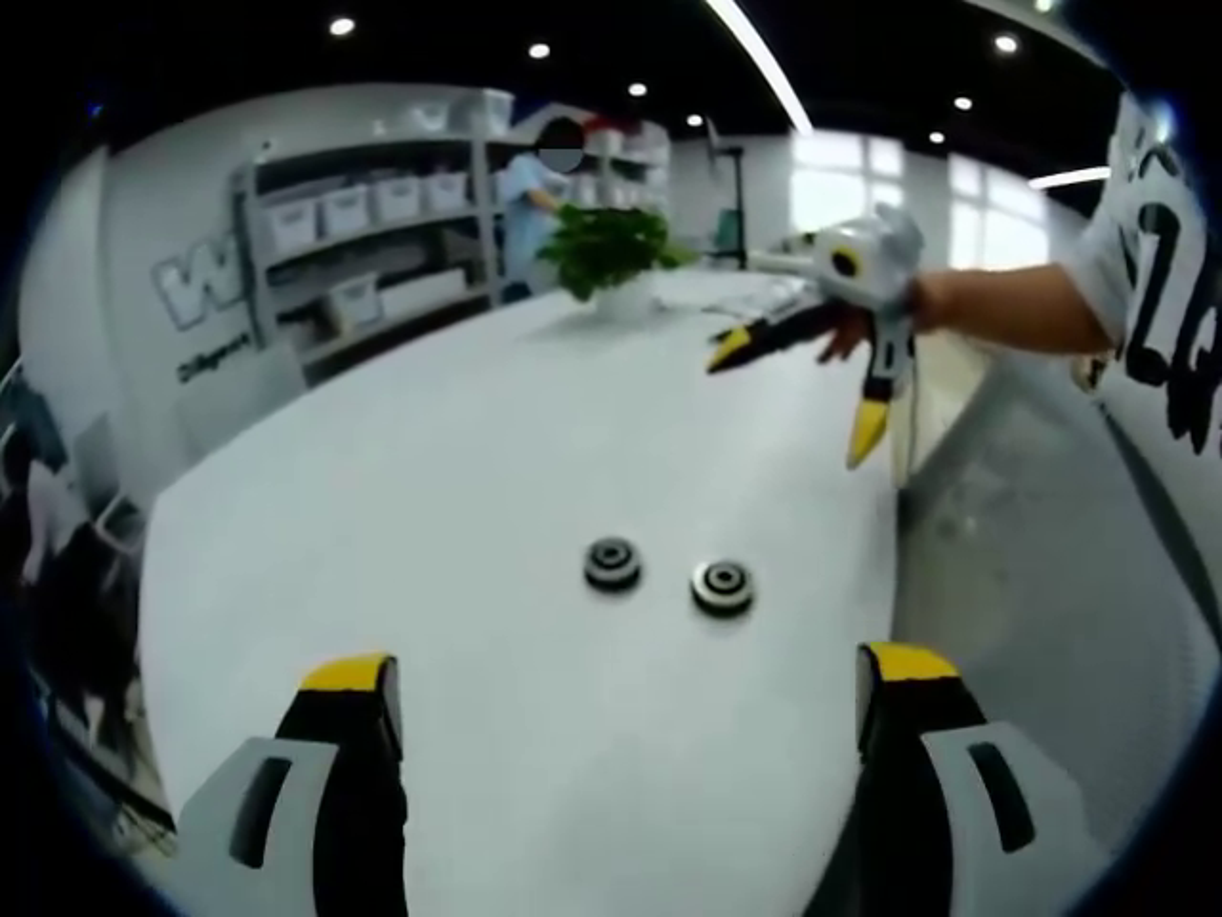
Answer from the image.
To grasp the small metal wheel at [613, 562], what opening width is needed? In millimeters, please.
39 mm.
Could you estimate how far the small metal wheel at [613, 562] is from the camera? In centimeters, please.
28.1 cm.
